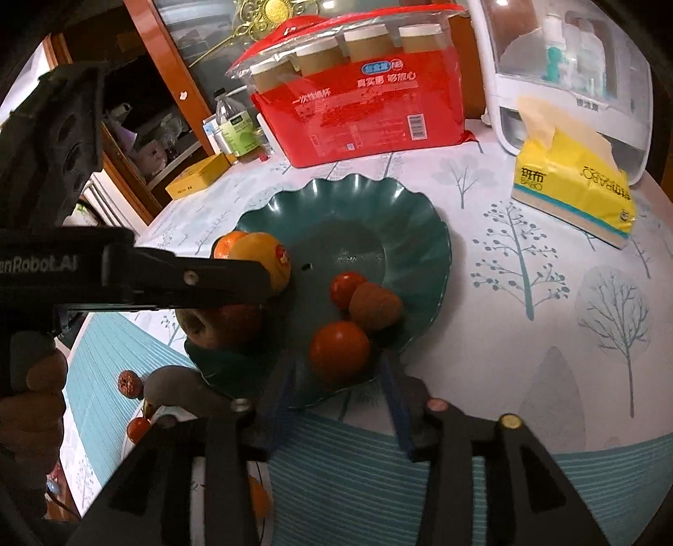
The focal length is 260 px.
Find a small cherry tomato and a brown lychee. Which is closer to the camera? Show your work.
Small cherry tomato: pixel (345, 289), depth ≈ 16.9 cm
Brown lychee: pixel (374, 305), depth ≈ 14.4 cm
Depths: 14.4 < 16.9
Closer: brown lychee
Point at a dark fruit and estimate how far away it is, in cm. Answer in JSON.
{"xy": [177, 389], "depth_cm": 15.7}
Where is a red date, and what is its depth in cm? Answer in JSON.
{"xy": [130, 383], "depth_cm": 18.8}
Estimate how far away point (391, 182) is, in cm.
22.9
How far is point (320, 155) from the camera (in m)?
0.348
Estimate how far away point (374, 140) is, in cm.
31.3
